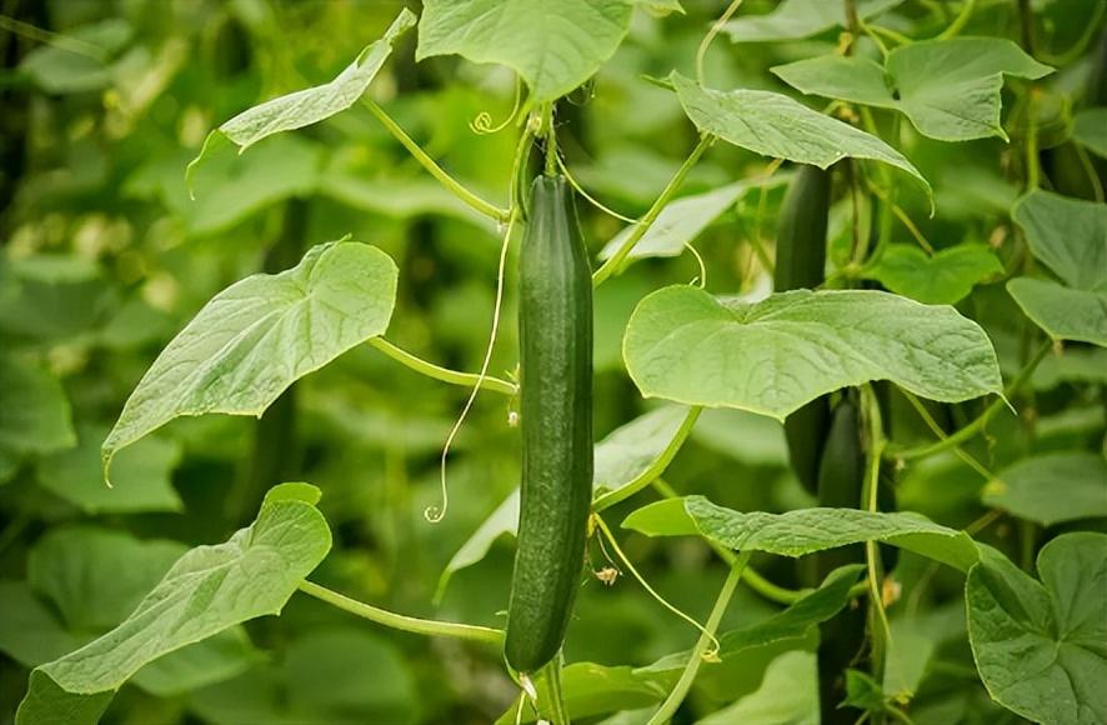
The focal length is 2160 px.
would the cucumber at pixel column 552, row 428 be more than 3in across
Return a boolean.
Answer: False
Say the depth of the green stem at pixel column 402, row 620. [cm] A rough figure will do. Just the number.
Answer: 134
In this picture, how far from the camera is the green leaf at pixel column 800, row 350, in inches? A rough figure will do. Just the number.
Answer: 49
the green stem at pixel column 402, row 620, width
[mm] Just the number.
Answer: 8
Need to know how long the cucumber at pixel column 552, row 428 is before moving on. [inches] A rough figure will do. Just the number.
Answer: 11
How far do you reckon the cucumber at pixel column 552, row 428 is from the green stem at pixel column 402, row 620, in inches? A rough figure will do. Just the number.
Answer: 7
